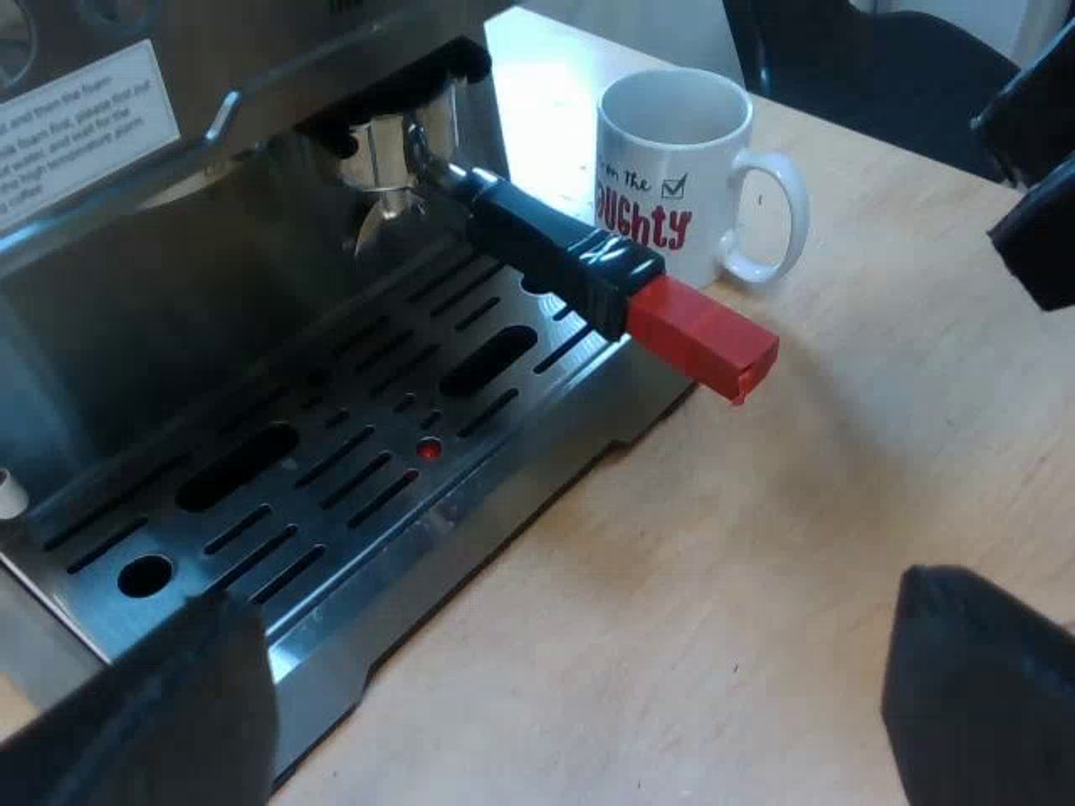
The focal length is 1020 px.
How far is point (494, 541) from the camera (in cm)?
42.0
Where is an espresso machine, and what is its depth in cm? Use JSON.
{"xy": [293, 387], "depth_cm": 44.3}
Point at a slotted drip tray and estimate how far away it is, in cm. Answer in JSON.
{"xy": [266, 499], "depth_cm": 39.9}
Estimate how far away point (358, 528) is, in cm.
39.0
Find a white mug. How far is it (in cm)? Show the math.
Pixel: (677, 160)
Opposite edges: (597, 177), (800, 177)
Apparent size = 800 - 597 = 203 px
Physical size ~ 10.6 cm
Depth = focal length * physical size / apparent size = 1020 * 10.6 / 203 = 53.3 cm
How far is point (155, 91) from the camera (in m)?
0.231
